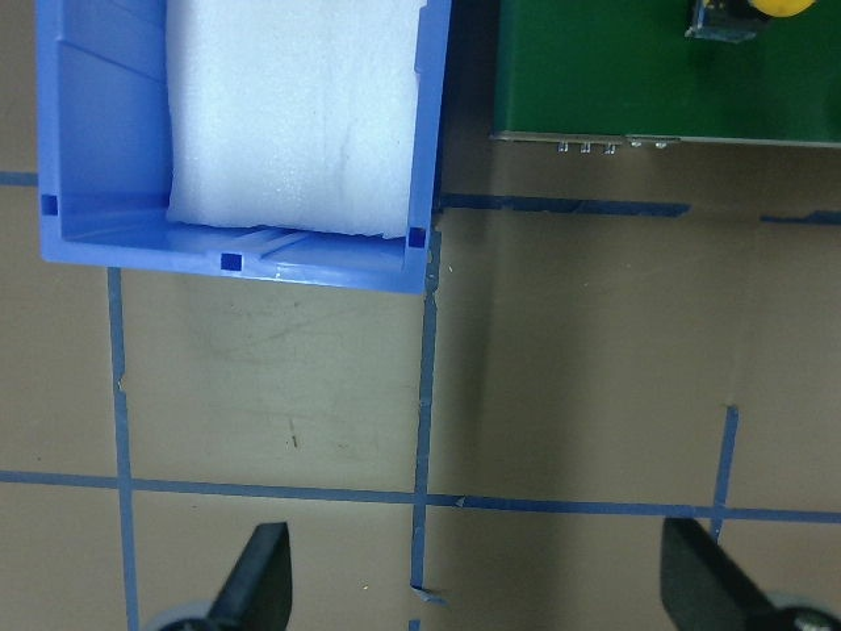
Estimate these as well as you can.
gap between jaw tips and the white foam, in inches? 12.8
